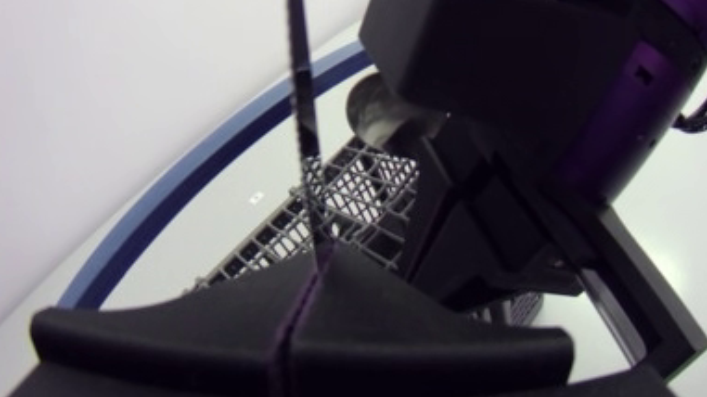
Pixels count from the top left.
Of point (179, 34) and point (327, 39), which one is farther from the camera?
point (327, 39)
Which of point (240, 71) and point (49, 56) is at the front, depth-wise?
point (49, 56)
How far from the camera would you say point (106, 26) is? (Unit: millimeters) A rough figure will do.
553
If I'm looking through this camera, how far away is point (234, 212)? (Unit: millimeters) A rough figure will do.
517
What's the distance to point (149, 21) from the camera position? (Unit: millimeters) A rough figure will do.
598
Give an estimate of the distance between point (149, 21) and point (179, 34). (Unit: millimeters) A rough figure will do.
60
How far is point (49, 56) located from point (234, 212)? (Unit: millimeters) A rough figure will do.
399
